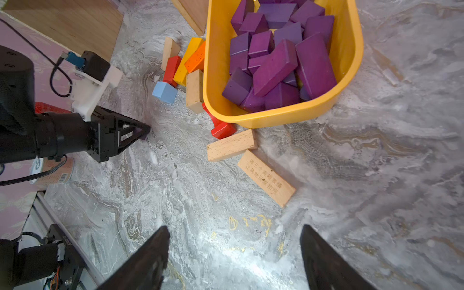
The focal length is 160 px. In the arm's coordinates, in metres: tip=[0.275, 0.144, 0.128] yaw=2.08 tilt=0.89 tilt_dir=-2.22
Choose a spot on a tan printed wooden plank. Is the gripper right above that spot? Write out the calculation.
Tan printed wooden plank: pixel (266, 178)
Going straight down, the gripper lands at: (276, 218)
Error right in the image: about -0.005 m
Error up in the image: about 0.042 m
Image right, in the arm's axes = (cos(yaw), sin(yaw)) = (cos(2.08), sin(2.08)) = (-0.487, 0.873)
Image up, in the arm's axes = (-sin(yaw), cos(yaw)) = (-0.873, -0.487)
Move = error right * image right + error up * image up = -0.005 * (-0.487, 0.873) + 0.042 * (-0.873, -0.487) = (-0.034, -0.025) m
Target = tip + move = (0.275, 0.144) + (-0.034, -0.025) = (0.241, 0.119) m
Distance to move = sqrt((-0.034)^2 + (-0.025)^2) = 0.042 m
Lined up (within 0.02 m)? 0.042 >= 0.02, so no
